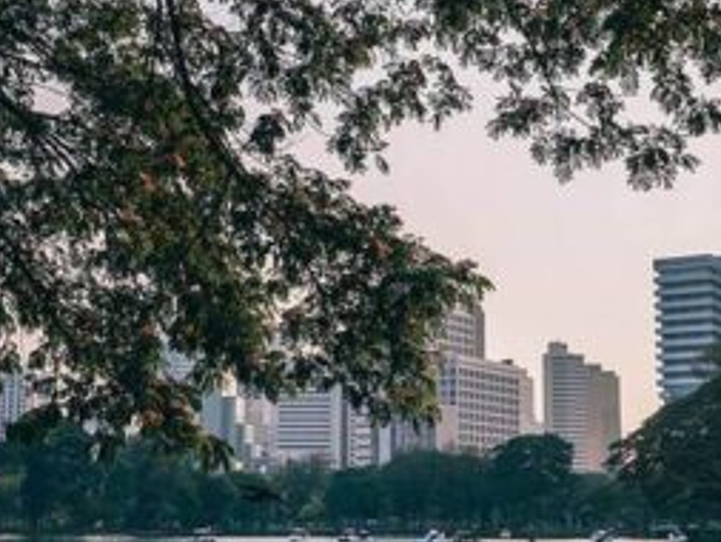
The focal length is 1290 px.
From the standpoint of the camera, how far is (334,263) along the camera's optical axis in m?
8.41

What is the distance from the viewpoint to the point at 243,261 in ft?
28.4

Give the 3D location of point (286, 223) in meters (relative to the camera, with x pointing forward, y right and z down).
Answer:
(8.50, -0.49, -0.31)

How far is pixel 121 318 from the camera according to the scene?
9041mm

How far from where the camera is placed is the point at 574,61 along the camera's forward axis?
8762 mm

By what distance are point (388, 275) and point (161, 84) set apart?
220cm

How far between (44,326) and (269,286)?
5.85 ft

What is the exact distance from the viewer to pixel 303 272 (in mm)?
8473

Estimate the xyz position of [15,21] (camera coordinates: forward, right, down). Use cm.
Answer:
(952, -253, -184)

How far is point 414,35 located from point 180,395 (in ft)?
9.78

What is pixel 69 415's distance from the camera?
8777 millimetres

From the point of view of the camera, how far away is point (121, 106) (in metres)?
9.00

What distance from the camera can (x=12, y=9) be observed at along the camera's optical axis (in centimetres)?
953

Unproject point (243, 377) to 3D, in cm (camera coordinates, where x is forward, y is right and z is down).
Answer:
(854, -77, 70)

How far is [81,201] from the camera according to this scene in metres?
9.27

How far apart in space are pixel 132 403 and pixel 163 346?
19.1 inches
